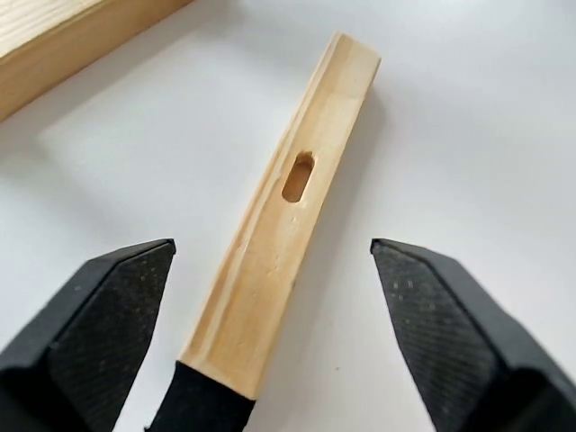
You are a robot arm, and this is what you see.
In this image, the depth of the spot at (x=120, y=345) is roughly 6.7 cm.
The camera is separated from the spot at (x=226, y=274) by 10.9 cm.
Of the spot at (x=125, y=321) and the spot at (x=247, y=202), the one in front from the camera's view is the spot at (x=125, y=321).
